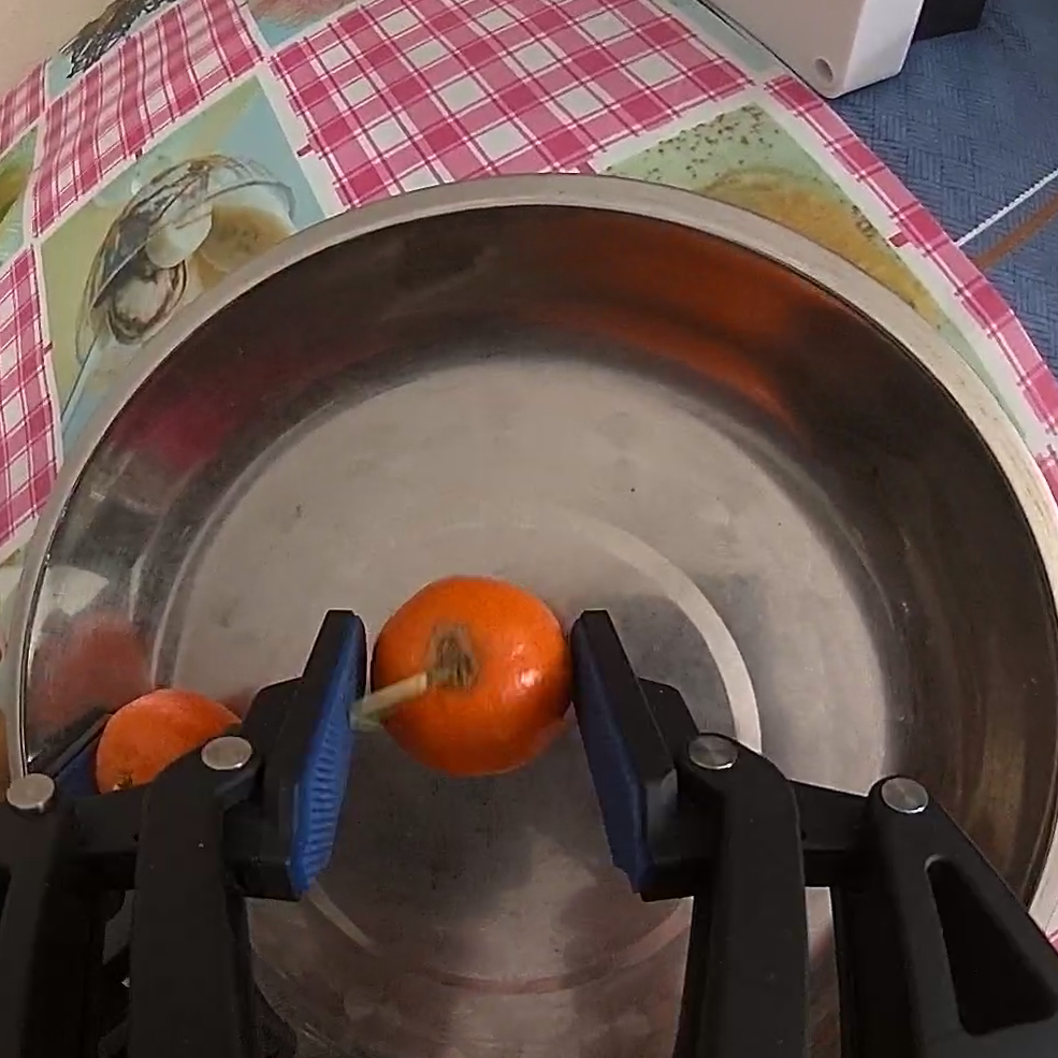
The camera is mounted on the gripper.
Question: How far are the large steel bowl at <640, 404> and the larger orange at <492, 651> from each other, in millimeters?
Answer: ~62 millimeters

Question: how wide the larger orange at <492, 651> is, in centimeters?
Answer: About 3.4 centimeters, judging by the image.

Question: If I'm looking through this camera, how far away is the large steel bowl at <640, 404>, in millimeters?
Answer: Depth: 134 millimeters.

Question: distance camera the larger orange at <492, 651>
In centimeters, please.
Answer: Maybe 10.2 centimeters.

